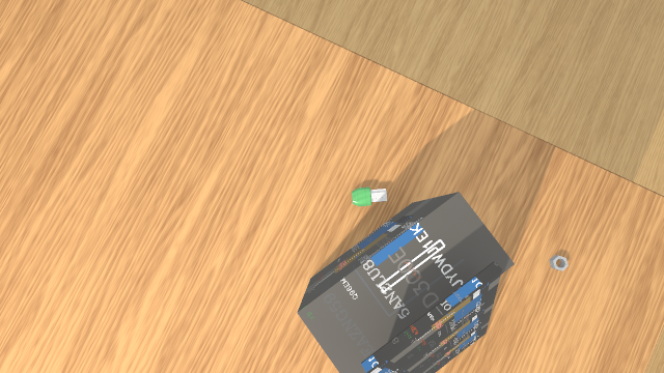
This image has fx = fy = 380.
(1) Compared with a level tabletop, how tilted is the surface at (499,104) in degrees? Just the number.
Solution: 0
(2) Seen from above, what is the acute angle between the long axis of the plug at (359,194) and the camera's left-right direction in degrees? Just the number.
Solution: 5
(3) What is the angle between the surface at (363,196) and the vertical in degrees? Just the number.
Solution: 89
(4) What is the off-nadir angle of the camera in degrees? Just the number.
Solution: 5
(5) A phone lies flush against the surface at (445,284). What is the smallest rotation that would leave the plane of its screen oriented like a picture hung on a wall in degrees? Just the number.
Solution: 90
